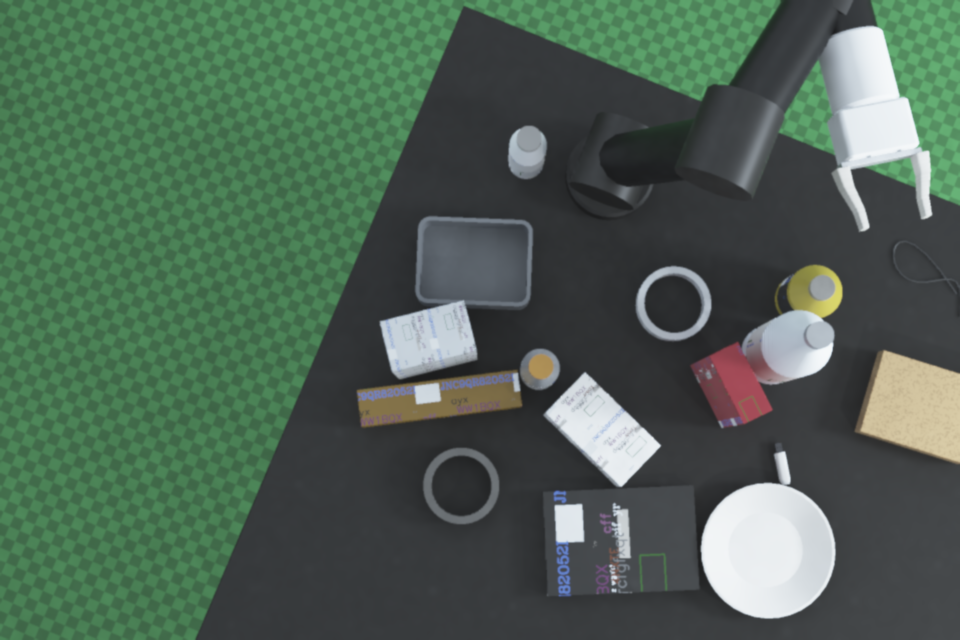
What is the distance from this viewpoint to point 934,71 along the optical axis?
2.829m

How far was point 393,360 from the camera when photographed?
185.5cm

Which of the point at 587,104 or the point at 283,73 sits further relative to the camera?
the point at 283,73

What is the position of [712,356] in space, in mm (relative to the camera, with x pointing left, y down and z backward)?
(-271, 42, -1841)

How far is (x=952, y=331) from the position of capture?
201.5 cm

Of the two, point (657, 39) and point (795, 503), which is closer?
point (795, 503)

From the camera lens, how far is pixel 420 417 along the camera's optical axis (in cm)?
196.8

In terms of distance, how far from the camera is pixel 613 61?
111.54 inches

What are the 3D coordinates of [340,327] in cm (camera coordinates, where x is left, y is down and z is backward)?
(17.8, 1.0, -201.9)

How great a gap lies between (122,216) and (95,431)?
38.3 cm

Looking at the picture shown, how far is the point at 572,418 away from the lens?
6.357 ft

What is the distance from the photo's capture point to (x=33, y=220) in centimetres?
281.1

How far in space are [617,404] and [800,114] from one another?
107.9 cm

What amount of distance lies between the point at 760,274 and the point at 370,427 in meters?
0.534

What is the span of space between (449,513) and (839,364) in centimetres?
53.0

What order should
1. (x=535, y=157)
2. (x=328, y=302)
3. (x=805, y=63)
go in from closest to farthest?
(x=805, y=63)
(x=535, y=157)
(x=328, y=302)

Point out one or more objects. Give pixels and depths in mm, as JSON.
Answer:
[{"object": "tray", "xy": [474, 262], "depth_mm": 2023}]

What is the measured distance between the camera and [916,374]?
1.980 metres
